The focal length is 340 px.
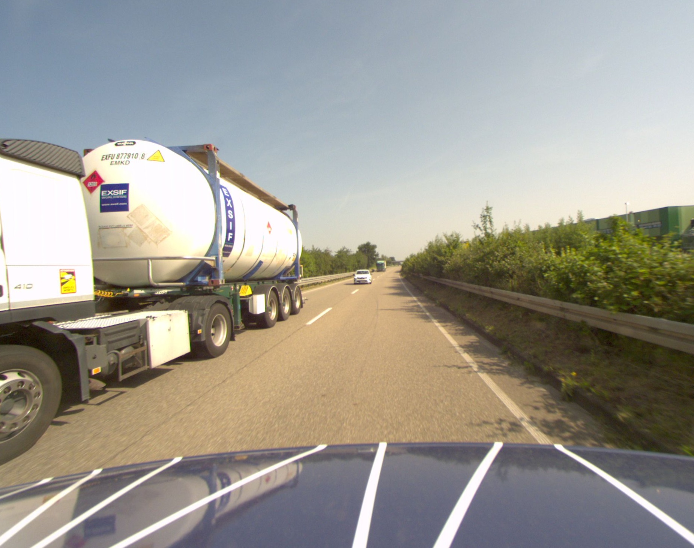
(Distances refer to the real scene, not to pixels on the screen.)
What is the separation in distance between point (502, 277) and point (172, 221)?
7.73m

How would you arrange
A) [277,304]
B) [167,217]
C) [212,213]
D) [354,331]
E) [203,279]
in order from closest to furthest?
[167,217]
[212,213]
[203,279]
[354,331]
[277,304]

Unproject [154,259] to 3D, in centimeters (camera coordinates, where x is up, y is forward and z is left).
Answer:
(24, 623, 323)

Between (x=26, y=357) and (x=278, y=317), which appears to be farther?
(x=278, y=317)

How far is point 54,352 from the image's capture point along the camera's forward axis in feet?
13.1

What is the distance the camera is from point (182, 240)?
622 cm

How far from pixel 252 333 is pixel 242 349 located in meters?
1.85

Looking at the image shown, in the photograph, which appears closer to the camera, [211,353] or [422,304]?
[211,353]

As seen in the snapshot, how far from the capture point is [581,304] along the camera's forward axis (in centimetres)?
419

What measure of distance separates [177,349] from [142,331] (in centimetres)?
67

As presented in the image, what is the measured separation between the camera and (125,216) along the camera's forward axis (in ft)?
20.1

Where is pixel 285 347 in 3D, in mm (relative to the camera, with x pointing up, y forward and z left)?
(-1618, 7736, 1304)

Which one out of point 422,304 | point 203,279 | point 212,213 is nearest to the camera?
point 212,213

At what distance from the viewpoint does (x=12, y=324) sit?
10.7 ft

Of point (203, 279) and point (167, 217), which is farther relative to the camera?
point (203, 279)

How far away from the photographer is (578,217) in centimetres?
3410

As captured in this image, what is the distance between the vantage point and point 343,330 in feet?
30.9

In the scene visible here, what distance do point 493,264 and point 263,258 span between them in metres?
6.37

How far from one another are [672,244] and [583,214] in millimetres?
36610

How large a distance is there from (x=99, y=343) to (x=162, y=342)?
91 cm

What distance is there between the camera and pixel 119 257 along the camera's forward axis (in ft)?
19.9

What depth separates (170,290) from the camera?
22.1 ft

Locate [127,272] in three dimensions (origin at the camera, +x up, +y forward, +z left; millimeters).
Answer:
(27, 6290, 3693)
